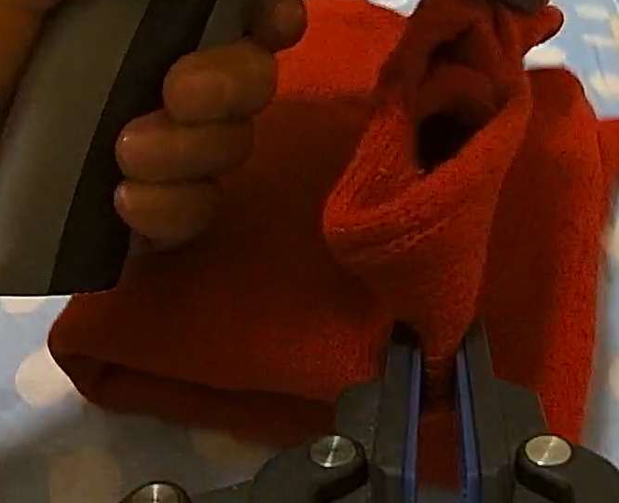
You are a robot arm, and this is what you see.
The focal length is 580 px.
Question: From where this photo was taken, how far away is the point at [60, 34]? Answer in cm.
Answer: 10.6 centimetres

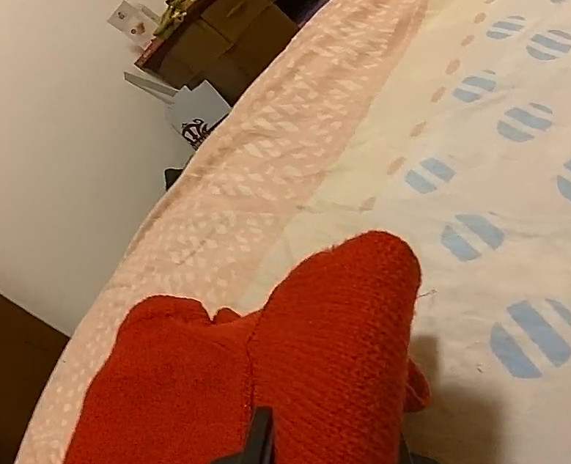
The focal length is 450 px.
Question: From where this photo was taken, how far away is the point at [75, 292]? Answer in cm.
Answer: 182.0 centimetres

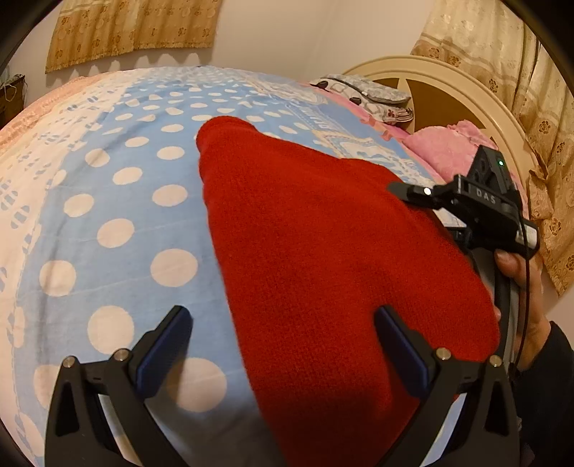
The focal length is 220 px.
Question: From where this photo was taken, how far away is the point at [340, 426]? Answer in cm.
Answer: 6.8 centimetres

